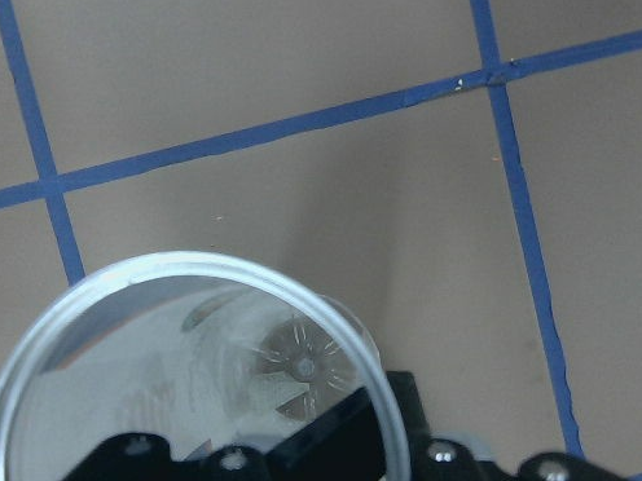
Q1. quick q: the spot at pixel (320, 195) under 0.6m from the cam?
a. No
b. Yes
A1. b

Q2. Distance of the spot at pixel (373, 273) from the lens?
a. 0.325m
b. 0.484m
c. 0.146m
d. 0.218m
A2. a

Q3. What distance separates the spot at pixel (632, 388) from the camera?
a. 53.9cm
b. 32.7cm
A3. b

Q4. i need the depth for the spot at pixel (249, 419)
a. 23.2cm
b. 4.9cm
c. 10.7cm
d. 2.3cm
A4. a

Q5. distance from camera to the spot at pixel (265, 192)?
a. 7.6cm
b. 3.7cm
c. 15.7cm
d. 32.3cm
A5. d

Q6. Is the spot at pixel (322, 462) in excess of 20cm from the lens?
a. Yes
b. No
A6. b

